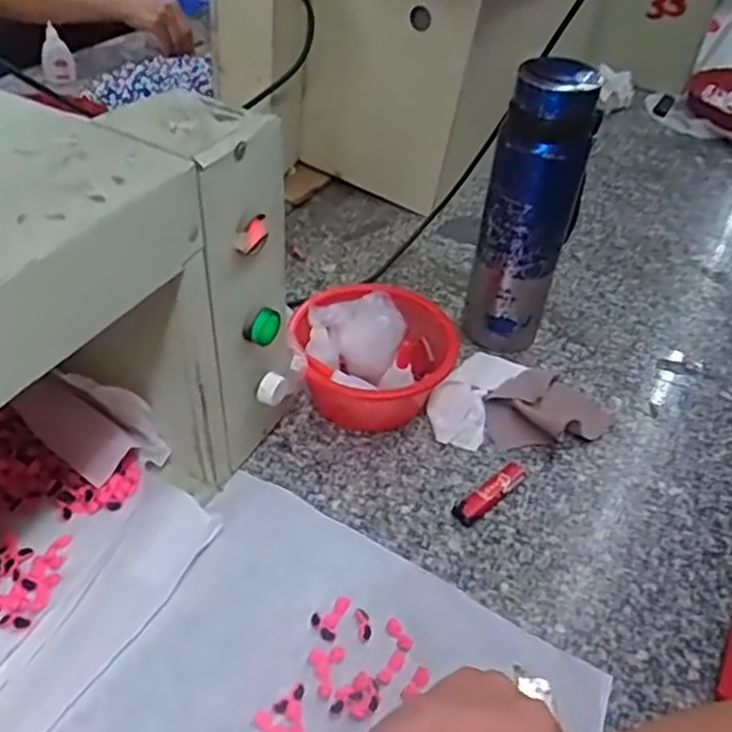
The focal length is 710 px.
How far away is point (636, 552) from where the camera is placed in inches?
22.35

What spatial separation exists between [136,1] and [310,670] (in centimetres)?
107.6

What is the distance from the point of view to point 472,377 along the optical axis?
678mm

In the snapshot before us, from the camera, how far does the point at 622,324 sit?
78.2 centimetres

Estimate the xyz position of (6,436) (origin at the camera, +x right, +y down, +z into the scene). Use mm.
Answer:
(-291, 57, 574)

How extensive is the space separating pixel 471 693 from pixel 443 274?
2.046ft

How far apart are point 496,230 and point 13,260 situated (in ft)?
1.430

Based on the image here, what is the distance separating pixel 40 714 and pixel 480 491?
1.152ft

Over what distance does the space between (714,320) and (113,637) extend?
68.0 cm

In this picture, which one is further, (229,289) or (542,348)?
(542,348)

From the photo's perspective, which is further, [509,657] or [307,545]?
[307,545]

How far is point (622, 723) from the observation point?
47.1cm

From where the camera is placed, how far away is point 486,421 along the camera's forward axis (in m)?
0.662

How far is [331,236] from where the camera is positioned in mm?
871

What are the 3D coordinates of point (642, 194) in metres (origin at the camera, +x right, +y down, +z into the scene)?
(0.383, -0.237, 0.984)

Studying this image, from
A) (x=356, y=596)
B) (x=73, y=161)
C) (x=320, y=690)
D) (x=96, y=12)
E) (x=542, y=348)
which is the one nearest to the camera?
(x=73, y=161)

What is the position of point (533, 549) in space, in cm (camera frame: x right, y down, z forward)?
(13.3, 14.5, 56.3)

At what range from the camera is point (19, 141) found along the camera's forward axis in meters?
0.393

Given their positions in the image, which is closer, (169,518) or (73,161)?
(73,161)

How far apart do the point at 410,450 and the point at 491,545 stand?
112mm

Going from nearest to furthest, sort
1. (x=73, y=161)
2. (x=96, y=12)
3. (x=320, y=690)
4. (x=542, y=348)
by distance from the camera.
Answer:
(x=73, y=161) < (x=320, y=690) < (x=542, y=348) < (x=96, y=12)

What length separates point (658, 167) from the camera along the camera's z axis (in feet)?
3.435

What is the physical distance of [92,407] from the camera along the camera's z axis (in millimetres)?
565
